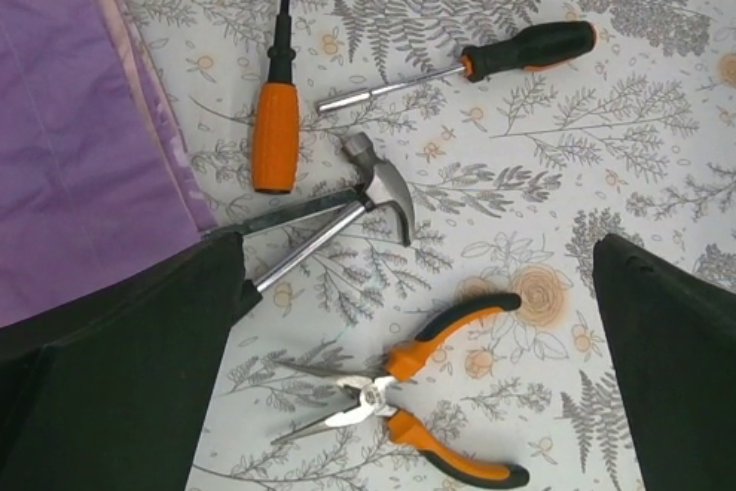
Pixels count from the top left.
- Numbering the items starting from the image's right edge, which gets number 1, the pliers at pixel x=406, y=360 or the orange-handled screwdriver at pixel x=280, y=92?
- the pliers
- If the orange-handled screwdriver at pixel x=280, y=92 slid a bit leftward in the camera's view, would the room between it and the gripper become smaller or larger?
- larger
- If the robot turns its camera a little to the left, does the black-handled screwdriver at pixel x=524, y=51 move toward the middle of the view?
- no
- If you removed whichever of the hammer at pixel x=356, y=207 or the black-handled screwdriver at pixel x=524, y=51 is further right in the image, which would remain?
- the hammer
- Which way must the camera pan, left or right, for the purple cloth at pixel x=40, y=106 to arrive at the middle of the frame?
- left
- Reading the picture as a north-up map, is the black-handled screwdriver at pixel x=524, y=51 further north than the hammer at pixel x=356, y=207?
- yes
